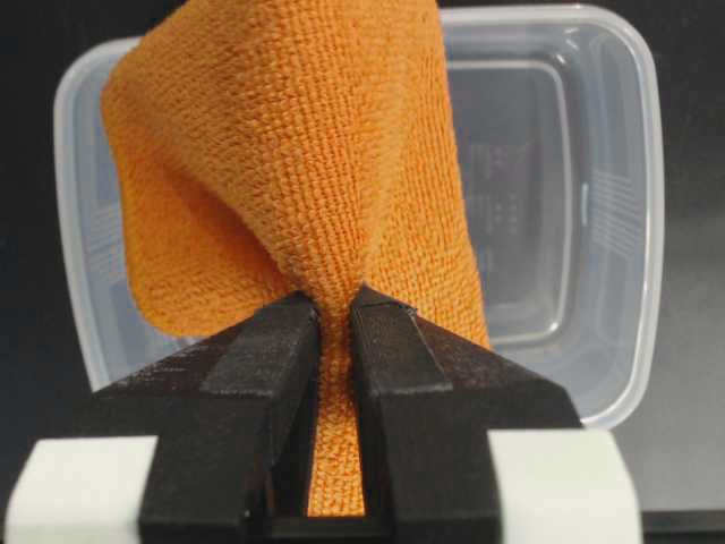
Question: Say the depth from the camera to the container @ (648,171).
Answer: 23.7 cm.

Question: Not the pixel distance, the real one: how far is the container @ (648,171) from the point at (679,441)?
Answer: 16.0 cm.

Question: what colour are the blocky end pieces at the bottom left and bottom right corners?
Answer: they're white.

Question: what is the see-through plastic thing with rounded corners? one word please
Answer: container

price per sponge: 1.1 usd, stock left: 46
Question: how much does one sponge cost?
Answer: one sponge costs 1.1 usd.

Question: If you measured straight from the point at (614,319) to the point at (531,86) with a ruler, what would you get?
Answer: 9.9 cm.

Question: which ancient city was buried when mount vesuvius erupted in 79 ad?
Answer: pompeii was buried by that eruption.

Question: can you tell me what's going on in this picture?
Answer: a black and white gripper is pinching an orange cloth over a clear plastic container on a dark surface.

